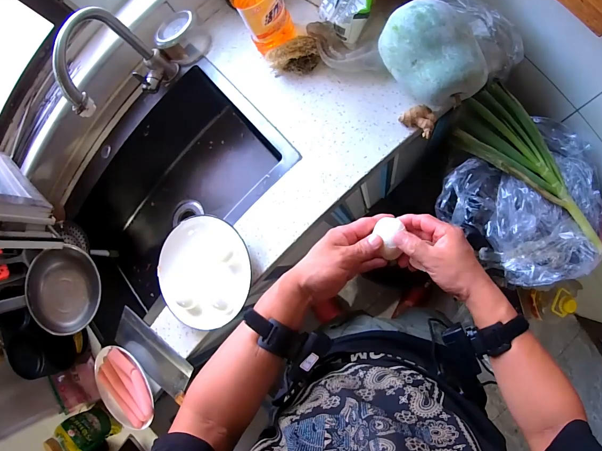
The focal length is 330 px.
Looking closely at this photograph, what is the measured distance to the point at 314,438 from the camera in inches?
10.30

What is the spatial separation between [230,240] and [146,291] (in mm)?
502

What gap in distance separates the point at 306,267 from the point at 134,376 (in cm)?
51.1

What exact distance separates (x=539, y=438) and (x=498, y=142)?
51.3cm

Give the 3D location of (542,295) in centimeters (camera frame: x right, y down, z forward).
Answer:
(101.3, 27.9, 108.1)

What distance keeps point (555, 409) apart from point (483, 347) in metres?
0.120

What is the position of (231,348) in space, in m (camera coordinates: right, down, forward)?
(-0.083, 0.136, 0.348)

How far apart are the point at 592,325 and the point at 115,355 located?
5.437 ft

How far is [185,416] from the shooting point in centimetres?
29.6

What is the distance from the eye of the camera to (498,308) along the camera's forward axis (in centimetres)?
30.9

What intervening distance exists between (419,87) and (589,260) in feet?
1.554

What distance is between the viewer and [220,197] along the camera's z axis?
0.848 metres

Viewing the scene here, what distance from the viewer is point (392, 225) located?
0.388 meters

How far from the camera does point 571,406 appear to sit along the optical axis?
218mm

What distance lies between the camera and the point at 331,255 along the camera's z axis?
37.4 centimetres

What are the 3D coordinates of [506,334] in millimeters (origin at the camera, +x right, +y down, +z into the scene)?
(227, 120, 298)

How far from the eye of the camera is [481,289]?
12.77 inches

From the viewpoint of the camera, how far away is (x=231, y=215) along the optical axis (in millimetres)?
594
